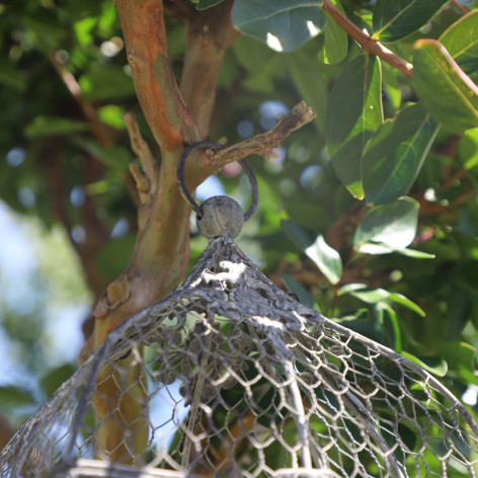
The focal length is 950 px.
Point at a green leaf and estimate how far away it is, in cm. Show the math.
Location: (353, 117)
Endpoints: (346, 187), (363, 55)
Size in the image = √((363 − 346)² + (187 − 55)²) = 133 px
Real size ≈ 6.9 cm
Depth = focal length × real size ÷ size in the image = 950 × 6.9 ÷ 133 = 49.3 cm
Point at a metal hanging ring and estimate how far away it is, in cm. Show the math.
Location: (215, 148)
Endpoints: (179, 159), (258, 196)
Size in the image = √((258 − 179)² + (196 − 159)²) = 87 px
Real size ≈ 4.5 cm
Depth = focal length × real size ÷ size in the image = 950 × 4.5 ÷ 87 = 49.1 cm
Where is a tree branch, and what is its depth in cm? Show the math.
Location: (249, 146)
Endpoints: (185, 178), (314, 111)
Size in the image = √((314 − 185)² + (178 − 111)²) = 145 px
Real size ≈ 7.1 cm
Depth = focal length × real size ÷ size in the image = 950 × 7.1 ÷ 145 = 46.5 cm
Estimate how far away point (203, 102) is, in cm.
55.1
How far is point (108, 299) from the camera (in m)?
0.50
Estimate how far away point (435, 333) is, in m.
0.64
